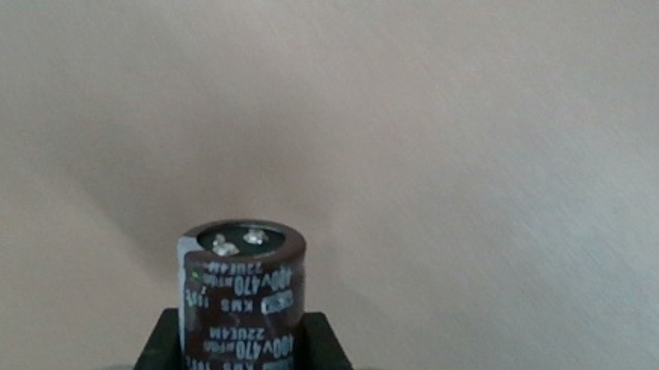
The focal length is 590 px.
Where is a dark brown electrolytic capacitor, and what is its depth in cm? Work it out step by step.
Position in the image: (239, 295)
Opposite edges: (183, 359), (295, 359)
Span in the image = 295 − 183 = 112 px
Physical span ≈ 2.5 cm
Distance from the camera = focal length × physical span / span in the image = 590 × 2.5 / 112 = 13.2 cm
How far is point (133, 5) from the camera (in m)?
0.190
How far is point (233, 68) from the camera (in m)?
0.191
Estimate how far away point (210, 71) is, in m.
0.192
